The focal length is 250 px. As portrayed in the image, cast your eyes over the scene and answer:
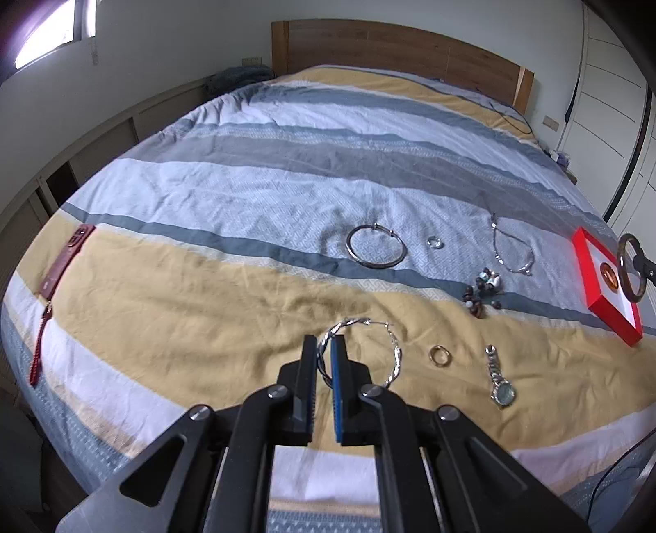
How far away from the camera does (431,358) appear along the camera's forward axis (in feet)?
0.667

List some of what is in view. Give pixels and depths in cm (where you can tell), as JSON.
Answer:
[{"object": "gold ring", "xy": [440, 355]}, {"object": "chain necklace", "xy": [511, 250]}, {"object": "watch", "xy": [500, 381], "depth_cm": 18.0}, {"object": "silver bracelet", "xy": [376, 252]}, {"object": "twisted silver hoop", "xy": [381, 353]}, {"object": "small clear ring", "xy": [435, 243]}]

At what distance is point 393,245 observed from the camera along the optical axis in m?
0.290

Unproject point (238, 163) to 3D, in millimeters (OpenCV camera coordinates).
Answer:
(-159, -207, 411)

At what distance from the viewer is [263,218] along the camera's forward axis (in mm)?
310

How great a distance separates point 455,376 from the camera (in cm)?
18.9

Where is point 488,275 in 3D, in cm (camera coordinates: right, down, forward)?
(19.7, -0.1, 25.6)

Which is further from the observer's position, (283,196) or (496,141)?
(496,141)

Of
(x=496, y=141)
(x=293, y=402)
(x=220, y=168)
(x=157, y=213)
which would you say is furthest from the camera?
(x=496, y=141)

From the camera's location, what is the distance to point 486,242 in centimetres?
30.7

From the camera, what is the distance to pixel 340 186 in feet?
1.198

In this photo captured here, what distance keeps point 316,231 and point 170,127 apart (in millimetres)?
650

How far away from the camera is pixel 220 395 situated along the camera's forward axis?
176mm

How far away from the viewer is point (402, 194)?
0.358m

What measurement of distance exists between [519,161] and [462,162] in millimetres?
367

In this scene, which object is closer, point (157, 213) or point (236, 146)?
point (157, 213)

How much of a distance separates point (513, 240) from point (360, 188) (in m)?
0.264
